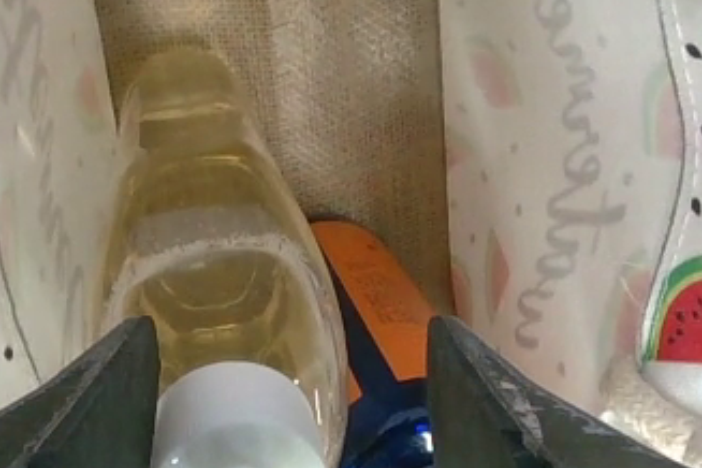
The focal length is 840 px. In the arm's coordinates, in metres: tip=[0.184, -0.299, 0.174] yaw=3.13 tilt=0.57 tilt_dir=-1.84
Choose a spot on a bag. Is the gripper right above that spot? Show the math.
Bag: at (507, 59)
Spot straight below the gripper: (285, 324)
Gap right in the picture ≈ 0.078 m
Gap up in the picture ≈ 0.034 m
Picture right, in the arm's axes = (cos(yaw), sin(yaw)) = (cos(3.13), sin(3.13)) = (-1.000, 0.012)
Picture up, in the arm's axes = (-sin(yaw), cos(yaw)) = (-0.012, -1.000)
Move = gap right × picture right + gap up × picture up = 0.078 × (-1.000, 0.012) + 0.034 × (-0.012, -1.000) = (-0.078, -0.033) m
Target = tip + move = (0.184, -0.299) + (-0.078, -0.033) = (0.106, -0.332) m
Distance to move = √((-0.078)² + (-0.033)²) = 0.085 m
Lined up (within 0.02 m)? 0.085 ≥ 0.02, so no
